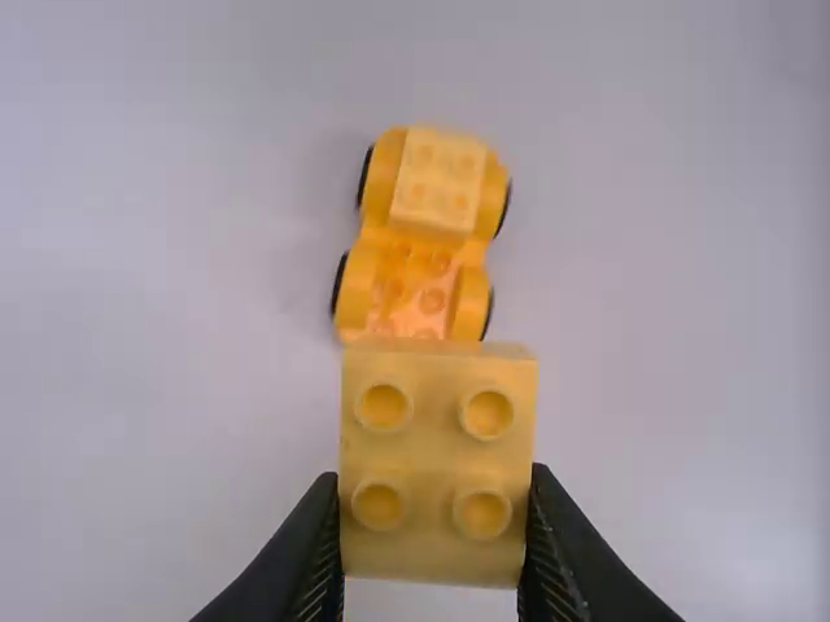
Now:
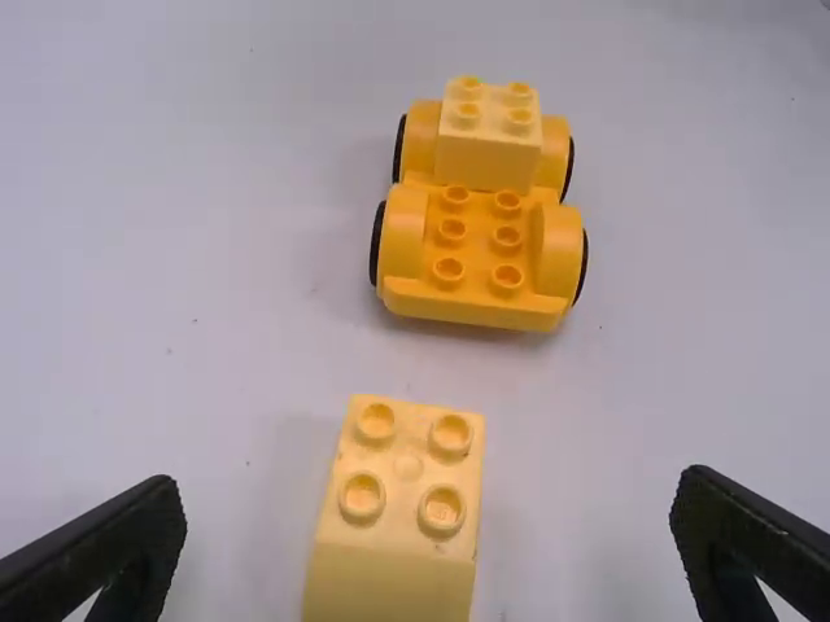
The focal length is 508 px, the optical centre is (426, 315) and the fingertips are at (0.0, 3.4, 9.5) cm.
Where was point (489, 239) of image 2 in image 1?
[421, 298]
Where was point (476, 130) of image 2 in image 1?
[422, 211]
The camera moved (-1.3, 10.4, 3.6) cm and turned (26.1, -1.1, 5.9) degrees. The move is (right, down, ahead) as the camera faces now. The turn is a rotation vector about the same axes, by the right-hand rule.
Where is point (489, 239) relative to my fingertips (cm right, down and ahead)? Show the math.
Same point in image 1: (421, 298)
Lens distortion: small
Without the rotation = (421, 298) rotated by (-26.1, 1.1, -5.9) degrees = (442, 543)
Shift in y = 543 - 239 = 304 px
Pixels from centre = 543 - 315 = 228 px
Depth = (focal length × move down - pixels from centre × move ahead) / shift = (508 × 10.4 - 228 × 3.6) / 304 = (5283.2 - 820.8) / 304 = 4462.4 / 304 = 14.7 cm
Right of the camera = (x - centre x) × depth / focal length = (489 - 426) × 14.7 / 508 = 1.8 cm
Down from the camera = (y - centre y) × depth / focal length = (239 - 315) × 14.7 / 508 = -2.2 cm
Offset = (right, down, depth) - fingertips = (1.8, -2.2, 14.7) - (0.0, 3.4, 9.5) = (1.8, -5.6, 5.2) cm
Between the fingers? no
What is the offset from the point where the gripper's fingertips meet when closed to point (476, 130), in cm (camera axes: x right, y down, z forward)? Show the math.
Same point in image 1: (422, 211)
Lens distortion: small
Without the rotation = (422, 211) rotated by (-26.1, 1.1, -5.9) degrees = (433, 447)
Shift in y = 447 - 130 = 317 px
Pixels from centre = 447 - 315 = 132 px
Depth = (focal length × move down - pixels from centre × move ahead) / shift = (508 × 10.4 - 132 × 3.6) / 317 = (5283.2 - 475.2) / 317 = 4808 / 317 = 15.2 cm
Right of the camera = (x - centre x) × depth / focal length = (476 - 426) × 15.2 / 508 = 1.5 cm
Down from the camera = (y - centre y) × depth / focal length = (130 - 315) × 15.2 / 508 = -5.5 cm
Offset = (right, down, depth) - fingertips = (1.5, -5.5, 15.2) - (0.0, 3.4, 9.5) = (1.5, -8.9, 5.7) cm
Between the fingers? no
